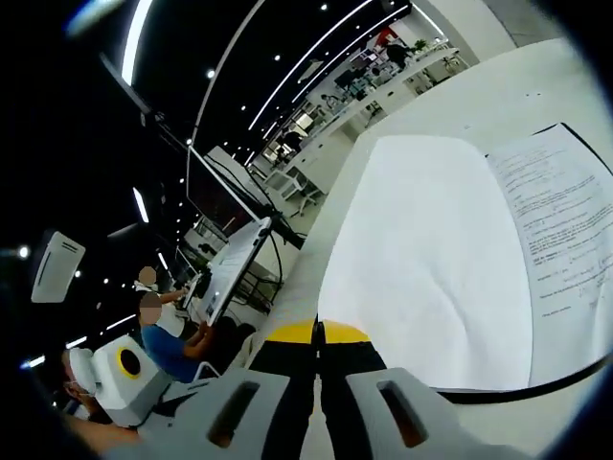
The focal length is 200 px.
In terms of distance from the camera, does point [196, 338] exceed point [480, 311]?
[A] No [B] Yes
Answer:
B
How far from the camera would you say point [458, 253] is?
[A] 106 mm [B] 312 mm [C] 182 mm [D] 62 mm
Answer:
C
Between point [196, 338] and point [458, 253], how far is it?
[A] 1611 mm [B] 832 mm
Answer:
A
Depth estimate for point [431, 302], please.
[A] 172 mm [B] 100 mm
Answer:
A
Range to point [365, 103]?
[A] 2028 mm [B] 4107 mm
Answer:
A
